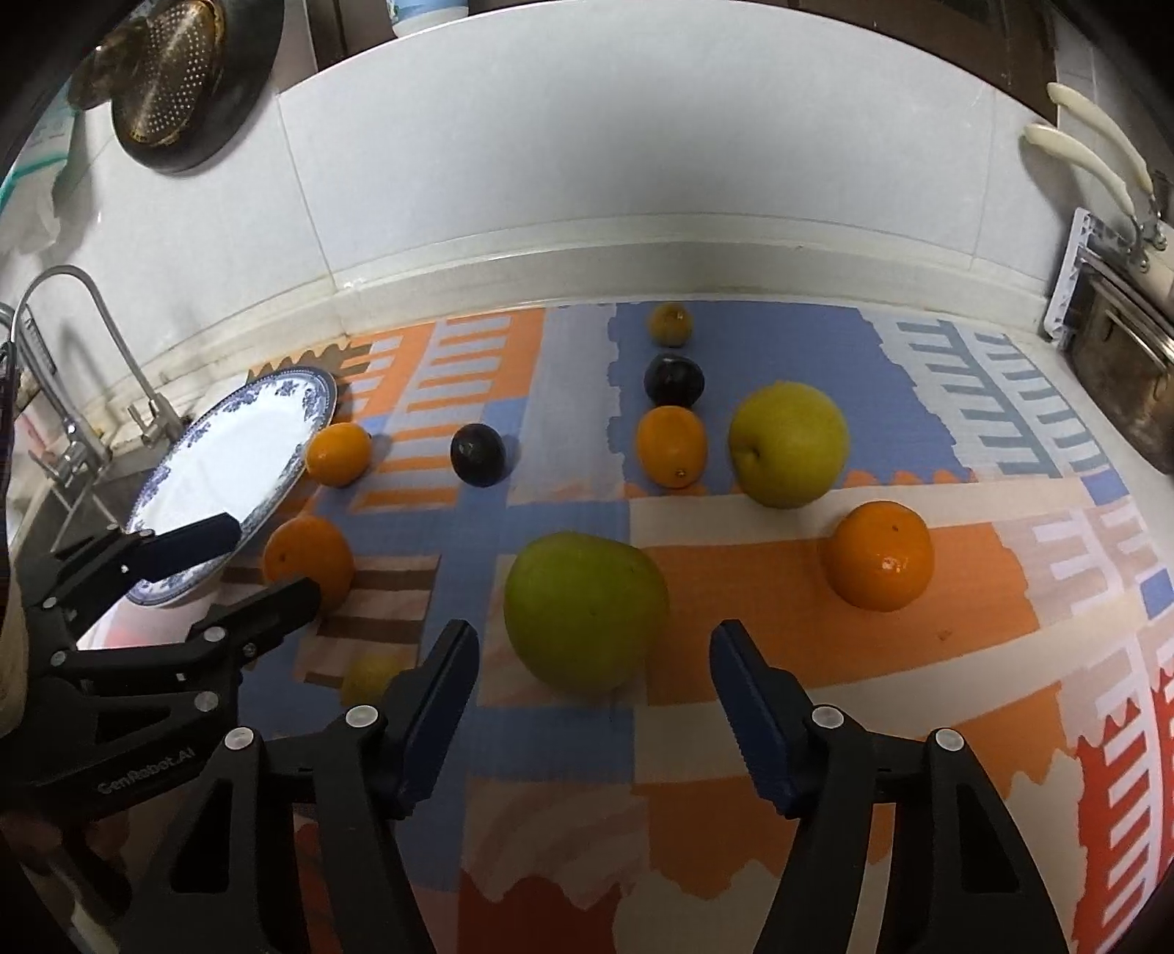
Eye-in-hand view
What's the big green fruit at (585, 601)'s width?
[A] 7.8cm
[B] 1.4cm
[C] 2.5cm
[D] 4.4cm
[D] 4.4cm

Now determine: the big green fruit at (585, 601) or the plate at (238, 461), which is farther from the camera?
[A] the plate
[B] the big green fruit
[A] the plate

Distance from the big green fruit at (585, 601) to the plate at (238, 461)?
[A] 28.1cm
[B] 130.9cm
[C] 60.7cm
[A] 28.1cm

